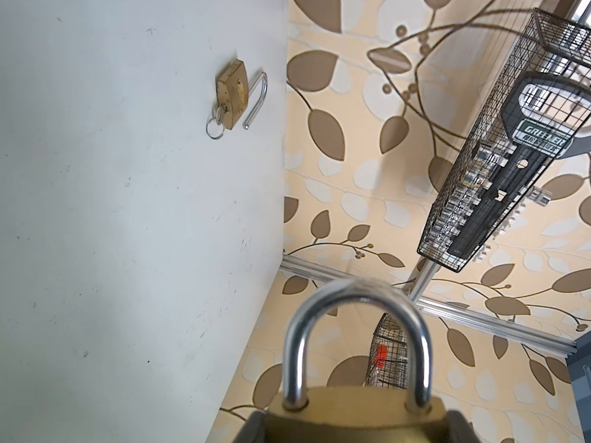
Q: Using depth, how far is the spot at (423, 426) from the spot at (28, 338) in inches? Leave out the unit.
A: 10.2
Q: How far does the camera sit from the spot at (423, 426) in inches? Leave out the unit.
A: 2.8
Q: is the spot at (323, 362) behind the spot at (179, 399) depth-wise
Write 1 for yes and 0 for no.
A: 1
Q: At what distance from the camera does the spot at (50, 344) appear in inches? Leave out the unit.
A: 10.0
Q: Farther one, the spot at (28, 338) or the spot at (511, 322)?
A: spot at (511, 322)
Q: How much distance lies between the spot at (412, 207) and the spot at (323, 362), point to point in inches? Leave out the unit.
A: 17.3
